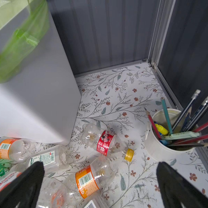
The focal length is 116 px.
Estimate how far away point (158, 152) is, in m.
0.274
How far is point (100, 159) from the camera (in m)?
0.304
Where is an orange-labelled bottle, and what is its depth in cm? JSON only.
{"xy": [86, 180], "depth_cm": 27.5}
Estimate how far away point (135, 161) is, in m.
0.331
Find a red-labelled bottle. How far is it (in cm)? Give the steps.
Position in the image: (105, 142)
Edges: (82, 131), (132, 155)
Span in the image = sqrt((132 - 82)**2 + (155 - 131)**2) = 55 px
Real span ~ 15.8 cm
Depth = focal length * real span / span in the image = 116 * 15.8 / 55 = 33.3 cm
